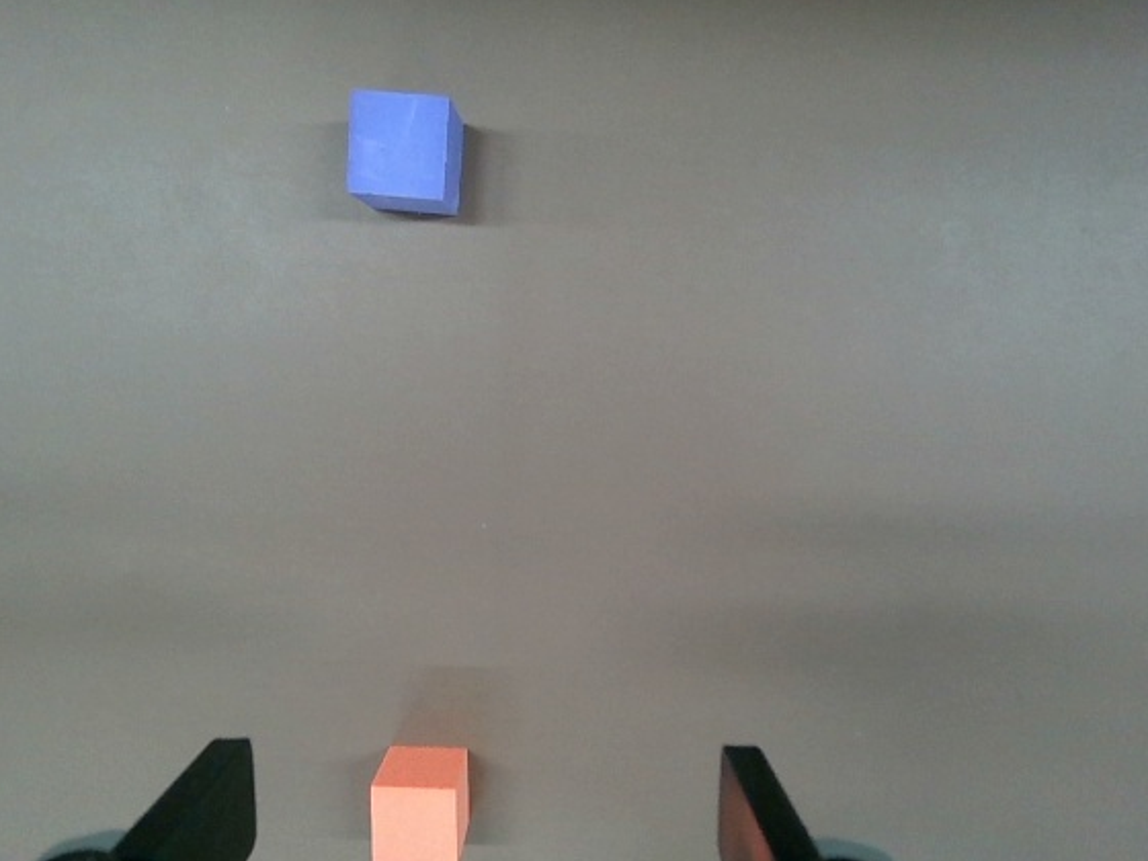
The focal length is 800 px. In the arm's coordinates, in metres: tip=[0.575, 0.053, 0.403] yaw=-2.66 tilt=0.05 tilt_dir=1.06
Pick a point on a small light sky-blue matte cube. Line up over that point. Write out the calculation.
Small light sky-blue matte cube: pixel (406, 138)
Spot straight below the gripper: (548, 474)
Error right in the picture ~ -0.081 m
Error up in the picture ~ 0.213 m
Picture right, in the arm's axes = (cos(yaw), sin(yaw)) = (cos(-2.66), sin(-2.66)) = (-0.886, -0.463)
Picture up, in the arm's axes = (-sin(yaw), cos(yaw)) = (0.463, -0.886)
Move = error right * picture right + error up * picture up = -0.081 * (-0.886, -0.463) + 0.213 * (0.463, -0.886) = (0.170, -0.151) m
New position = tip + move = (0.575, 0.053) + (0.170, -0.151) = (0.745, -0.098) m
Length of the move = sqrt(0.170**2 + (-0.151)**2) = 0.227 m
Already lined up (within 0.02 m)? 0.227 >= 0.02, so no
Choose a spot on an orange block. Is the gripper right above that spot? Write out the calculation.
Orange block: pixel (421, 786)
Spot straight below the gripper: (548, 474)
Error right in the picture ~ -0.087 m
Error up in the picture ~ -0.208 m
Picture right, in the arm's axes = (cos(yaw), sin(yaw)) = (cos(-2.66), sin(-2.66)) = (-0.886, -0.463)
Picture up, in the arm's axes = (-sin(yaw), cos(yaw)) = (0.463, -0.886)
Move = error right * picture right + error up * picture up = -0.087 * (-0.886, -0.463) + (-0.208) * (0.463, -0.886) = (-0.019, 0.225) m
New position = tip + move = (0.575, 0.053) + (-0.019, 0.225) = (0.556, 0.278) m
Length of the move = sqrt((-0.019)**2 + 0.225**2) = 0.226 m
Lined up (within 0.02 m)? 0.226 >= 0.02, so no
